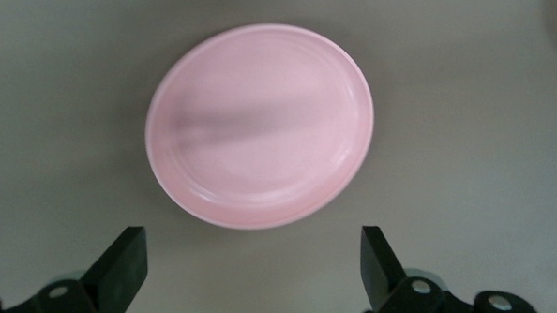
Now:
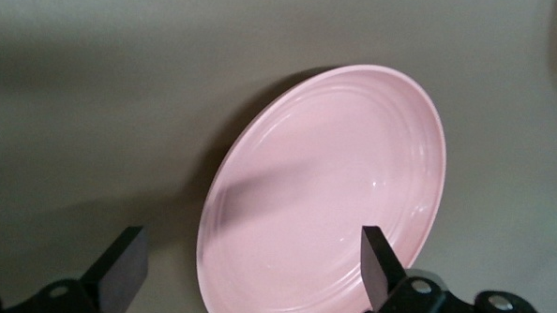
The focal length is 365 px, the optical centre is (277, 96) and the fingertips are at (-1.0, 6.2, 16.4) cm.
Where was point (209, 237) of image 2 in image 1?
[162, 156]
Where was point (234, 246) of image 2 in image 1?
[188, 163]
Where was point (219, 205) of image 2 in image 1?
[165, 133]
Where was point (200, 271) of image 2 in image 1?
[158, 176]
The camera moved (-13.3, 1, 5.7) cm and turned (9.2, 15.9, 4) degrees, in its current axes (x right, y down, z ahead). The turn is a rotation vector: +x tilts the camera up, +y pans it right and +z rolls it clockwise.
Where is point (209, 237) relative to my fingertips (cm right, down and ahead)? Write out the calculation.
Same point in image 1: (162, 156)
Lens distortion: small
With the camera's turn undone = (162, 156) rotated by (-9.2, -15.9, -4) degrees = (35, 246)
Disparity in x = 35 - 209 = -174 px
Pixels from centre = 35 - 277 = -242 px
Depth = (focal length × move right - pixels from centre × move ahead) / disparity = (365 × (-13.3) - (-242) × 5.7) / (-174) = (-4854.5 - (-1379.4)) / (-174) = -3475.1 / (-174) = 20.0 cm
Right of the camera = (x - centre x) × depth / focal length = (209 - 277) × 20.0 / 365 = -3.7 cm
Down from the camera = (y - centre y) × depth / focal length = (237 - 96) × 20.0 / 365 = 7.7 cm
Offset = (right, down, depth) - fingertips = (-3.7, 7.7, 20.0) - (-1.0, 6.2, 16.4) = (-2.7, 1.5, 3.6) cm
Would the fingertips close on that exact spot? no
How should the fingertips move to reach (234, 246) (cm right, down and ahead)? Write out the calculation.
Same point in image 1: (188, 163)
Lens distortion: small
With the camera's turn undone = (188, 163) rotated by (-9.2, -15.9, -4) degrees = (70, 250)
Disparity in x = 70 - 234 = -164 px
Pixels from centre = 70 - 277 = -207 px
Depth = (focal length × move right - pixels from centre × move ahead) / disparity = (365 × (-13.3) - (-207) × 5.7) / (-164) = (-4854.5 - (-1179.9)) / (-164) = -3674.6 / (-164) = 22.4 cm
Right of the camera = (x - centre x) × depth / focal length = (234 - 277) × 22.4 / 365 = -2.6 cm
Down from the camera = (y - centre y) × depth / focal length = (246 - 96) × 22.4 / 365 = 9.2 cm
Offset = (right, down, depth) - fingertips = (-2.6, 9.2, 22.4) - (-1.0, 6.2, 16.4) = (-1.6, 3.0, 6.0) cm
Would the fingertips close on that exact spot? no
